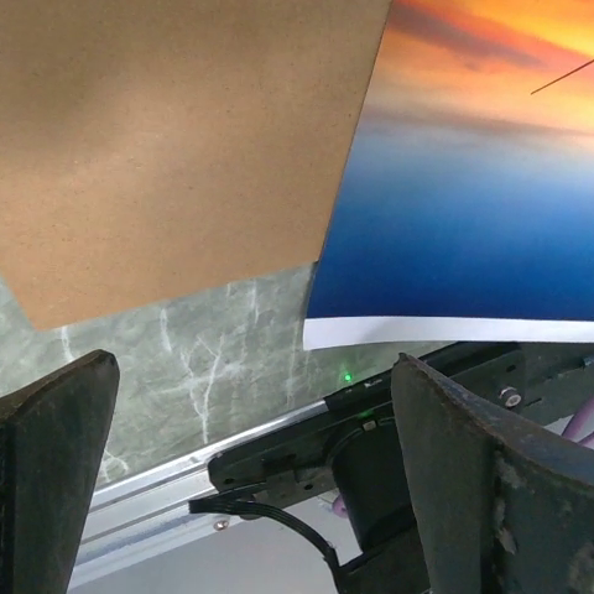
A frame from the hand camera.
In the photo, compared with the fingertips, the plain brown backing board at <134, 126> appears higher.
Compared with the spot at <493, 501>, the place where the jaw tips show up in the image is higher.
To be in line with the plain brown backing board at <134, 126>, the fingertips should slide 4 cm to the left.
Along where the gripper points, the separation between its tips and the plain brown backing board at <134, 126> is 8 cm.
